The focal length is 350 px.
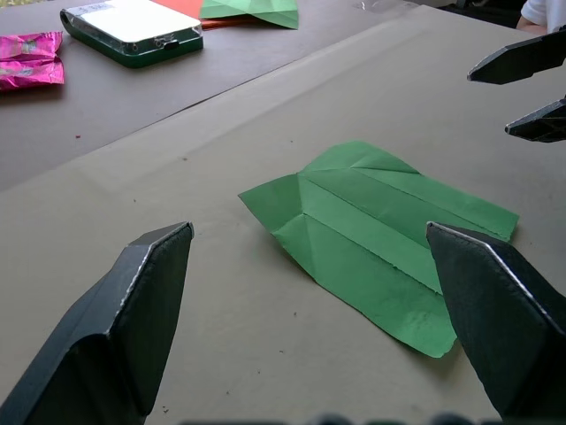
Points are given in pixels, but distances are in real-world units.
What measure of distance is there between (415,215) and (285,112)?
15.0 centimetres

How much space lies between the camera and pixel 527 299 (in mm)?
62

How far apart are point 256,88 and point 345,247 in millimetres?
204

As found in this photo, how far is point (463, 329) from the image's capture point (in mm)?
83

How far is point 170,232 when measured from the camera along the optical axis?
89 millimetres

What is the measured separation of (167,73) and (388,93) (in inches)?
8.87

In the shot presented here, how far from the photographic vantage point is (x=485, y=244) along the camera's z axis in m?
0.076

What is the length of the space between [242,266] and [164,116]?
0.174 metres

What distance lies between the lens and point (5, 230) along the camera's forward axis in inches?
7.99

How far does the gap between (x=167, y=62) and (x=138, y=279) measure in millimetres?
366

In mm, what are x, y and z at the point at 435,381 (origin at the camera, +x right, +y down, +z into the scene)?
(69, 77, 156)

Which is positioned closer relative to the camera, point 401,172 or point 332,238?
point 332,238

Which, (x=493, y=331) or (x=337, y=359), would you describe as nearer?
(x=493, y=331)

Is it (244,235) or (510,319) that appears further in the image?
(244,235)

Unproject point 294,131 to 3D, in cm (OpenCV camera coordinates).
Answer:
(0.9, -6.6, 28.8)

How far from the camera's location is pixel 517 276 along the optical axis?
66 millimetres

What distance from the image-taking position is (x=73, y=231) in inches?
8.07

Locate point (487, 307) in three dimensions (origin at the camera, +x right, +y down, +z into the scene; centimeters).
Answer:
(4.3, 2.0, 7.2)

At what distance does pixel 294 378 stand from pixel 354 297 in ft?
0.171

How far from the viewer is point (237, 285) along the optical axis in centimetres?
18.2

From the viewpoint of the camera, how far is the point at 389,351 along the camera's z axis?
0.165 m

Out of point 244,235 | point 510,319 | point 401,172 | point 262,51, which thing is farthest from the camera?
point 262,51

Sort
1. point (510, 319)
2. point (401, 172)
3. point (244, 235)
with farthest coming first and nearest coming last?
point (401, 172)
point (244, 235)
point (510, 319)
